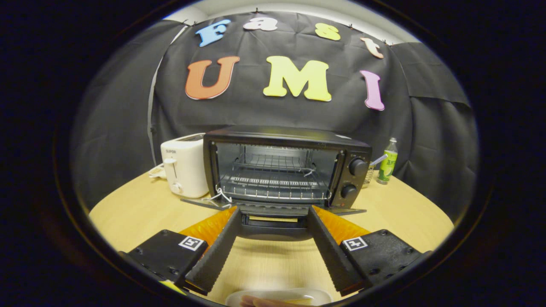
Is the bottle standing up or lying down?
The bottle is standing upright.
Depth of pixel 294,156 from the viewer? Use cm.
Approximately 45.8 cm.
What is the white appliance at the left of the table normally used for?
Toasting bread
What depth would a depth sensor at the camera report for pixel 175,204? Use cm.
Approximately 26.4 cm.
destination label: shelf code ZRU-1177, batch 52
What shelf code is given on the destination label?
ZRU-1177
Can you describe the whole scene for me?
A wooden table holds several items, including a black toaster oven in the middle, a white appliance on the left and a bottle on the right. Behind it hangs a black cloth with colourful letters on it. The two fingers of a gripper reach in from the bottom of the view.
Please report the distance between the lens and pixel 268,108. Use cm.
Approximately 60.4 cm.
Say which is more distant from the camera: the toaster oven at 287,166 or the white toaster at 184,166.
The toaster oven.
